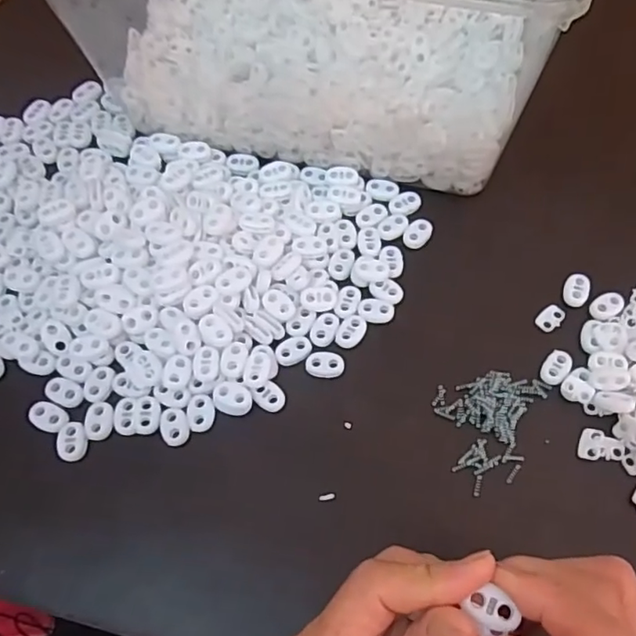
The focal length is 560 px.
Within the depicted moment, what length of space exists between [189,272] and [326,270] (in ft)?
0.272

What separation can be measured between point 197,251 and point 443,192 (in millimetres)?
170

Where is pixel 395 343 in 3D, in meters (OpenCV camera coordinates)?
(0.049, 0.018, 0.344)

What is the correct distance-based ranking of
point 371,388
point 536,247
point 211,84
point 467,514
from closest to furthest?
point 467,514 < point 371,388 < point 536,247 < point 211,84

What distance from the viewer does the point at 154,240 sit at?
368 mm

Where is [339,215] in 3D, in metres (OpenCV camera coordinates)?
(0.017, -0.064, 0.388)

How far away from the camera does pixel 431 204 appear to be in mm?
393

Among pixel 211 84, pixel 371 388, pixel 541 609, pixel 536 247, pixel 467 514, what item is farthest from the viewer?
pixel 211 84

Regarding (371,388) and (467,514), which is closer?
(467,514)

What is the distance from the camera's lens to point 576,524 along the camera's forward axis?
0.911 ft

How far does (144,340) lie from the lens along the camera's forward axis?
346mm

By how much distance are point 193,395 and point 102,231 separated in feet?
0.395

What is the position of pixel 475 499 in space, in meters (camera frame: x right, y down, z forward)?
(0.087, 0.101, 0.293)

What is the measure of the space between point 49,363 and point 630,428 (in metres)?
0.338

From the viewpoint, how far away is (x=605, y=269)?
1.170 feet

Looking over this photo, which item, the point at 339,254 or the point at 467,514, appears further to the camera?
the point at 339,254

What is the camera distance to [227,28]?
0.441 metres

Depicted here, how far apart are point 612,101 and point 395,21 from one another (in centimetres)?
18.1

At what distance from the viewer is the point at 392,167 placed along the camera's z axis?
0.397 metres

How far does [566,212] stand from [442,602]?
11.58 inches

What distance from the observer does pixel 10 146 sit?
1.445 feet

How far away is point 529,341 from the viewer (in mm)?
337

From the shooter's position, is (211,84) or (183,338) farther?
(211,84)
